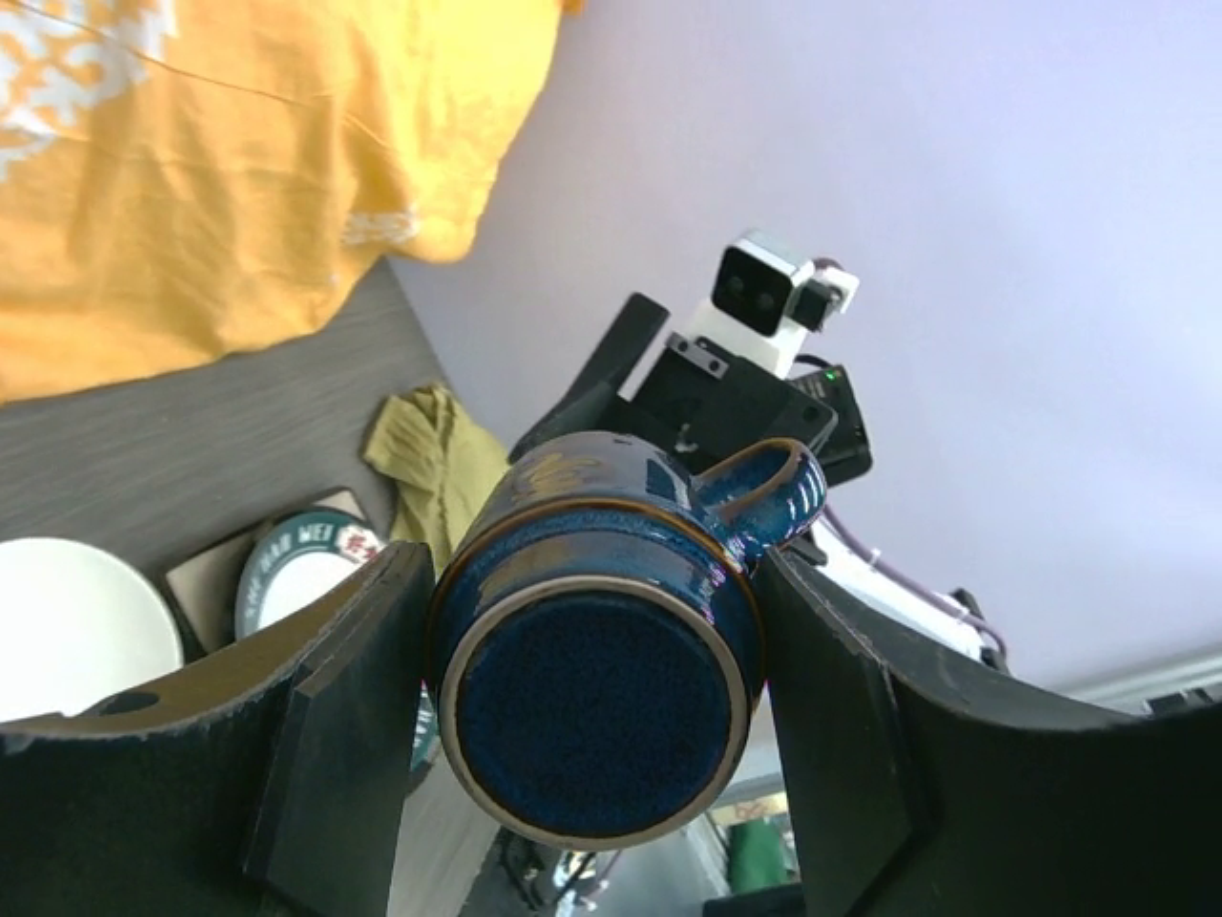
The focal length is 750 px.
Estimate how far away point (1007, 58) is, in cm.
73.2
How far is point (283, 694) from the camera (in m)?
0.076
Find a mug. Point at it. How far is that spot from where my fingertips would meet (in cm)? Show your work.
Where the fingertips would meet: at (595, 554), depth ≈ 14.9 cm
Mug: at (596, 667), depth ≈ 11.5 cm
Forward = object depth − fingertip depth = 11.5 − 14.9 = -3.4 cm
Right of the fingertips ≈ 0.1 cm
Down from the fingertips ≈ 1.3 cm
Straight-line distance = √(forward² + right² + down²) = √((-3.4)² + 0.1² + 1.3²) = 3.6 cm
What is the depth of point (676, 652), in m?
0.114
